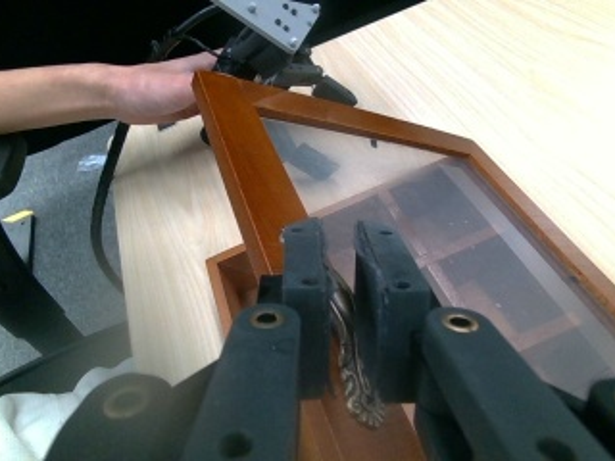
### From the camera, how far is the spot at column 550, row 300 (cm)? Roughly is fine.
23cm

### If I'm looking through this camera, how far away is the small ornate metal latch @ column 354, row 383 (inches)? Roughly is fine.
4in

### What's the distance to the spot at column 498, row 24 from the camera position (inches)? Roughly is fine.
18in

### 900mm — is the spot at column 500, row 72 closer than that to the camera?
yes

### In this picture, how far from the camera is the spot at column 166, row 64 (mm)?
346mm

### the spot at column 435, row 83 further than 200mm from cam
yes

